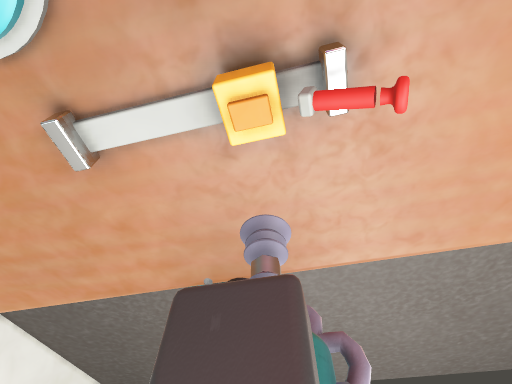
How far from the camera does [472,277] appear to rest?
6.355 ft

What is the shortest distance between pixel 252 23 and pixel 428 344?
10.409 feet

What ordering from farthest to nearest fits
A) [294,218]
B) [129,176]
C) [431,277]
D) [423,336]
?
[423,336], [431,277], [294,218], [129,176]

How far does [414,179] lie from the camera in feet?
1.121

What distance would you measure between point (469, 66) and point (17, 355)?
341.5cm

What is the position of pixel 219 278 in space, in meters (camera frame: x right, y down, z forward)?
(-0.061, 0.145, 0.463)

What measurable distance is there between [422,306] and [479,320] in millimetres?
573

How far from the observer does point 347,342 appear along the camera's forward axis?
3.32 inches

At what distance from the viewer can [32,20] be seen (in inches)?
9.32

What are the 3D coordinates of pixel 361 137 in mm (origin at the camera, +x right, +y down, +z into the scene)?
(118, -61, 309)

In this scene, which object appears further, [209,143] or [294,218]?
[294,218]

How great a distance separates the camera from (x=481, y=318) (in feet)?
7.391

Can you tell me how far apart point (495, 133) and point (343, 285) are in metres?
1.894

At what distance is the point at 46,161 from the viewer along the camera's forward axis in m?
0.331

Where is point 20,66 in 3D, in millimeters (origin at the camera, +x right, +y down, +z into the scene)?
(-229, -122, 268)

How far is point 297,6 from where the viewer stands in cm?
23.7

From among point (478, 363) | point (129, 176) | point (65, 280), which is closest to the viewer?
point (129, 176)

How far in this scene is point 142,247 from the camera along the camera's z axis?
420mm

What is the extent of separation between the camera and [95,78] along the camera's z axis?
274 millimetres

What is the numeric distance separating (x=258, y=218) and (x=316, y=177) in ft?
0.751

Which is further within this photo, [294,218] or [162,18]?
[294,218]

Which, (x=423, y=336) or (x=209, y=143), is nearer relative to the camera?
(x=209, y=143)

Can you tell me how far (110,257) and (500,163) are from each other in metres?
0.547
